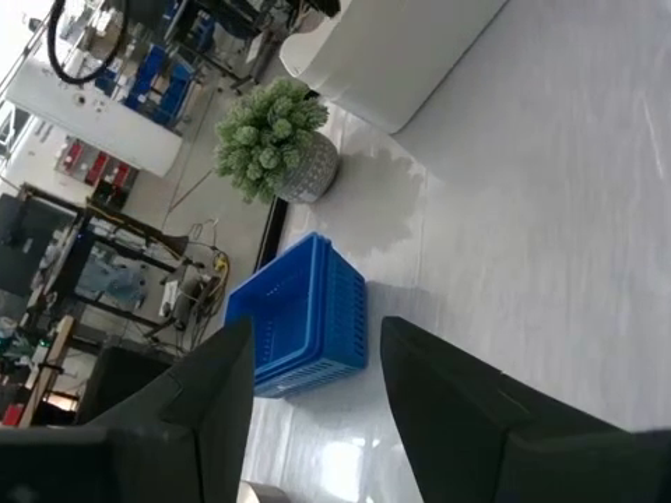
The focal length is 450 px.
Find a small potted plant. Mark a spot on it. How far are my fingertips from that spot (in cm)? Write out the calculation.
Where the fingertips would meet: at (320, 334), depth: about 11.0 cm
Small potted plant: at (276, 155), depth: about 49.2 cm
Ahead = object depth - fingertip depth = 49.2 - 11.0 = 38.2 cm
Right of the fingertips: about -1.2 cm
Down from the fingertips: about -12.8 cm
Distance = sqrt(ahead^2 + right^2 + down^2) = sqrt(38.2^2 + (-1.2)^2 + (-12.8)^2) = 40.3 cm
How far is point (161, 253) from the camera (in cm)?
416.3
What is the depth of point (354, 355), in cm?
36.3
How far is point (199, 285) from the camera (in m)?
3.479
